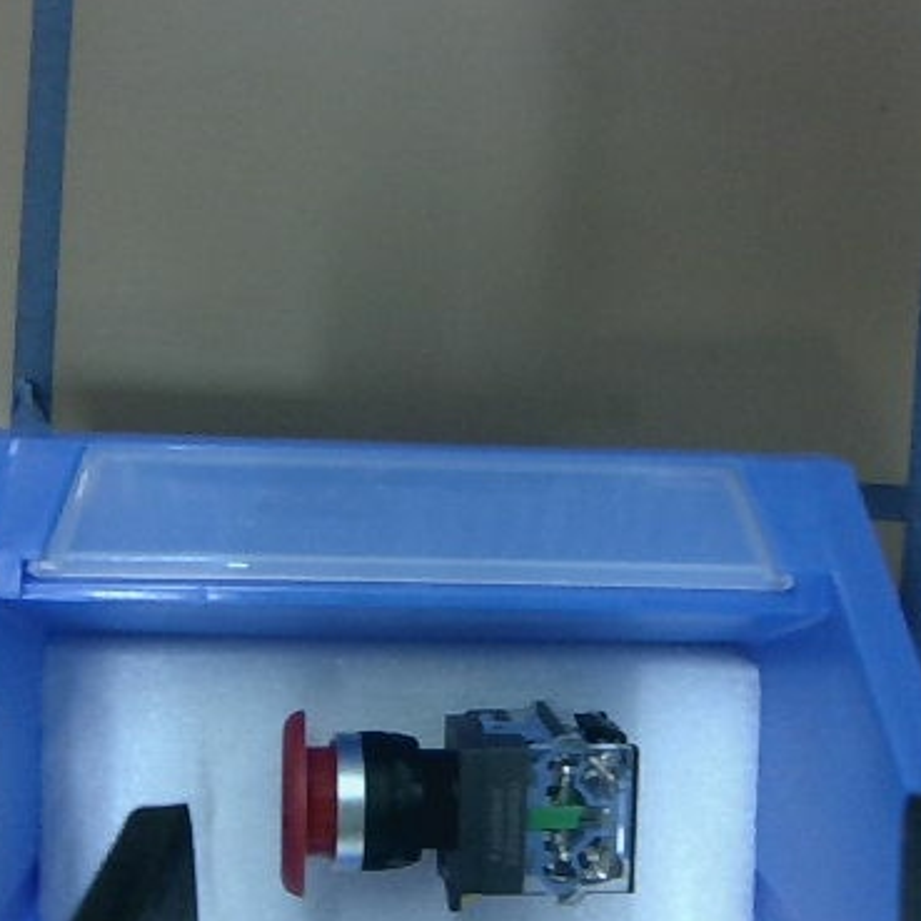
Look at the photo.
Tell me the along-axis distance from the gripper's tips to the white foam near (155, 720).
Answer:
10.5 centimeters
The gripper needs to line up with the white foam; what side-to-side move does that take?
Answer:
8.1 centimeters to the left
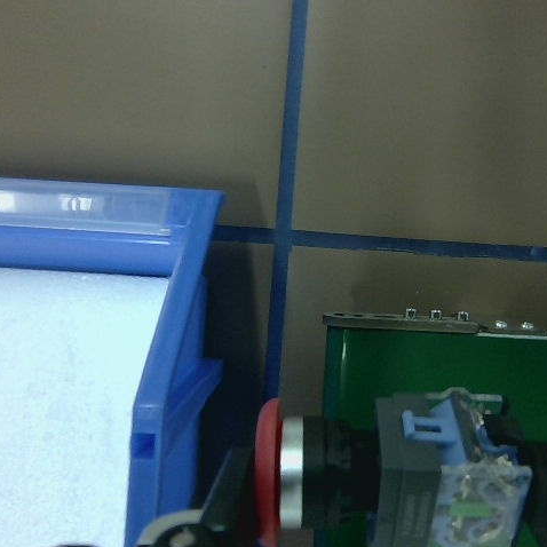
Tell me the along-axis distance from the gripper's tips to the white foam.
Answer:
14.8 centimeters
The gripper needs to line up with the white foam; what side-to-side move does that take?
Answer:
17.8 centimeters to the left
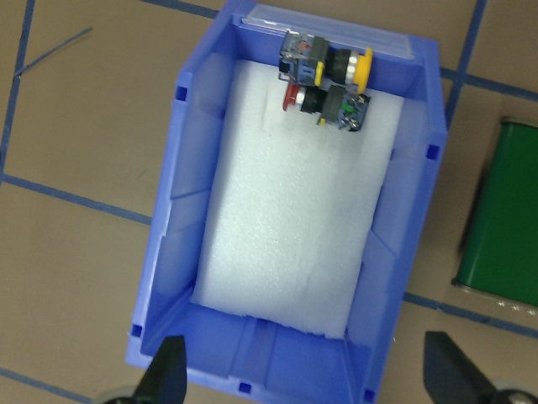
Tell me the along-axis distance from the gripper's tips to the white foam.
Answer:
24.3 centimeters
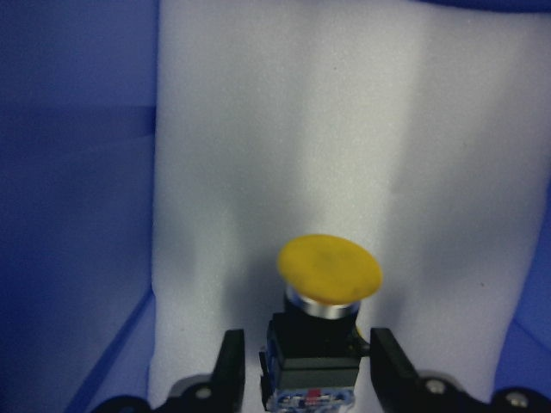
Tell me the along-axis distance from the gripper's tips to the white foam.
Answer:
2.0 centimeters
